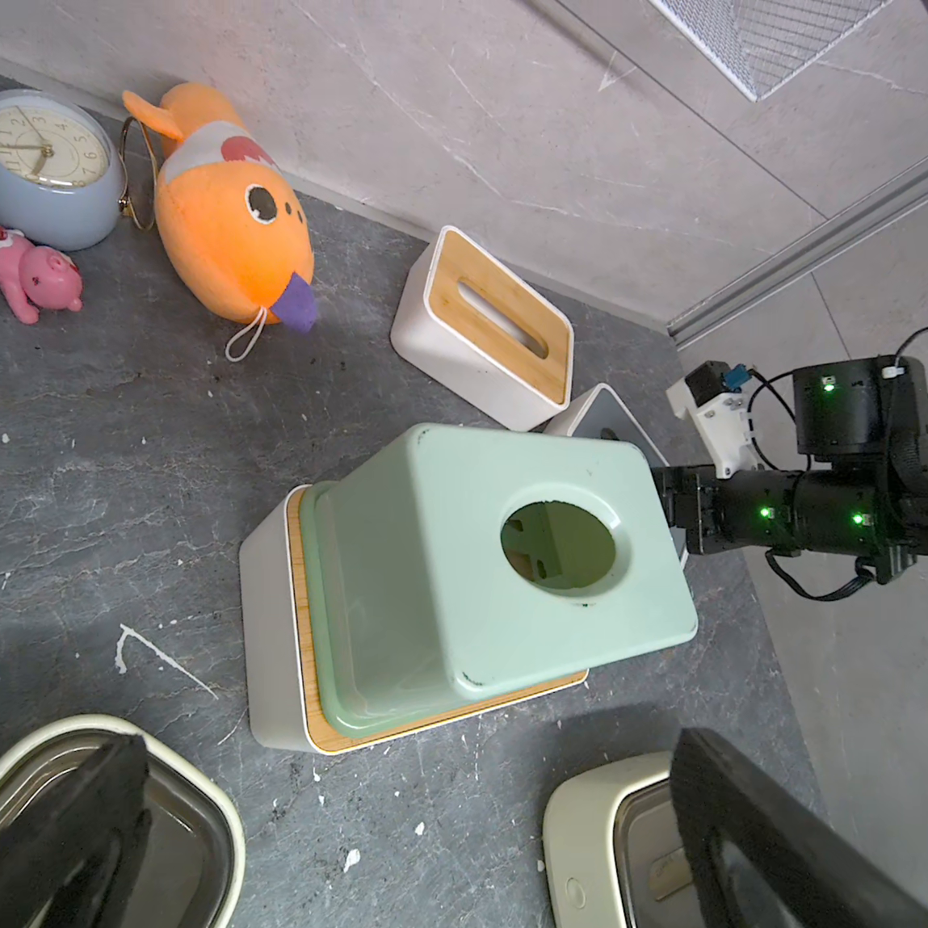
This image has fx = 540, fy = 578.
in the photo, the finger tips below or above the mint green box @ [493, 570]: Below
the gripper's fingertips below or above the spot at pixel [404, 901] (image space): Above
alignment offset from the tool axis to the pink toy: Left 22.9 cm / up 3.6 cm
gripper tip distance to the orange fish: 34.2 cm
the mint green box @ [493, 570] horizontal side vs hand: Right
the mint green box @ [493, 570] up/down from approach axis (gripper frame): Down 4.9 cm
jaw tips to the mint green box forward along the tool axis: 11.9 cm
